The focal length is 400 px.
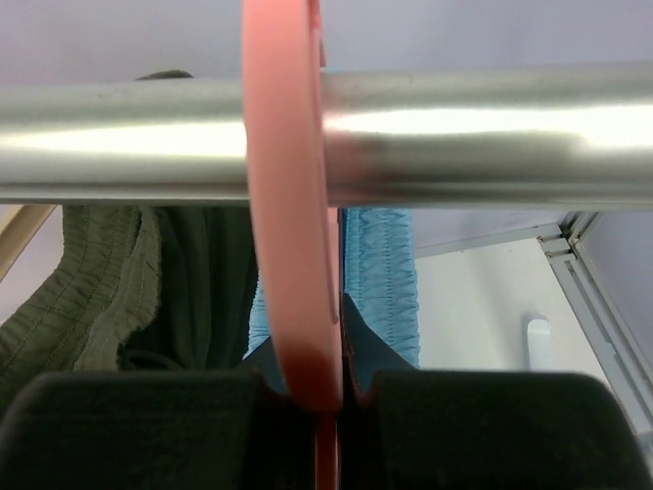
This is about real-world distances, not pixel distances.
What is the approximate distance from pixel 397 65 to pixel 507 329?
39.3cm

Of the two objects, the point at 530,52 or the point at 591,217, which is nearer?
the point at 530,52

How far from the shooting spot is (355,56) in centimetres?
35.3

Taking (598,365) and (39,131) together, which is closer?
(39,131)

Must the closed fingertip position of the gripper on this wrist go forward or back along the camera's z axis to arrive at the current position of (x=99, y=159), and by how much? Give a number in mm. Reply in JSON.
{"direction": "back", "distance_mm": 72}

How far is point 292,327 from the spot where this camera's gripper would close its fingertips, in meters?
0.087

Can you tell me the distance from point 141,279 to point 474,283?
1.644 ft

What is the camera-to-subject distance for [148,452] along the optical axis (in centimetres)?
3.0

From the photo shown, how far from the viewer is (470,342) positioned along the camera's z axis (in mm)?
559

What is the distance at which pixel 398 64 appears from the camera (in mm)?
365

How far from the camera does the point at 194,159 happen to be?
7.3 cm

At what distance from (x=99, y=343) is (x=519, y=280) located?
564mm

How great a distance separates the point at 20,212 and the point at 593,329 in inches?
25.75

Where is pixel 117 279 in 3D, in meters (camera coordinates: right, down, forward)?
(-0.147, 0.021, 0.275)

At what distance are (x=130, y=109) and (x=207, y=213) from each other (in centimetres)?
23.1

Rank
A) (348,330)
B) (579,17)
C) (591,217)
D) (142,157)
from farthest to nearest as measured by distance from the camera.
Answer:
(591,217) > (579,17) > (348,330) > (142,157)

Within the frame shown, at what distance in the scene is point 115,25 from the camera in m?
0.300

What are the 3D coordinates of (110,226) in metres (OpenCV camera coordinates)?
(-0.157, -0.017, 0.283)

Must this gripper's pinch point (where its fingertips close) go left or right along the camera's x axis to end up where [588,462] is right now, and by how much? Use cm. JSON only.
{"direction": "right", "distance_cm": 2.1}

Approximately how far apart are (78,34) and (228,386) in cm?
36.8

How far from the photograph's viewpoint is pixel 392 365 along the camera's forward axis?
0.267 feet

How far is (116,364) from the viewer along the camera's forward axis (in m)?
0.206

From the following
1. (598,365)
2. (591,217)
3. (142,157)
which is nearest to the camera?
(142,157)

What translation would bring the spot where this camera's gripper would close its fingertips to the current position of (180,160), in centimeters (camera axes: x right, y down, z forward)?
(-2.6, -3.6, -7.5)

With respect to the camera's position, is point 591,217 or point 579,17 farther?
point 591,217

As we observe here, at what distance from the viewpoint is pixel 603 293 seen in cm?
59.6

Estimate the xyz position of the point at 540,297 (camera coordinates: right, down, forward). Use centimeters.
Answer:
(30.8, 7.1, 58.3)
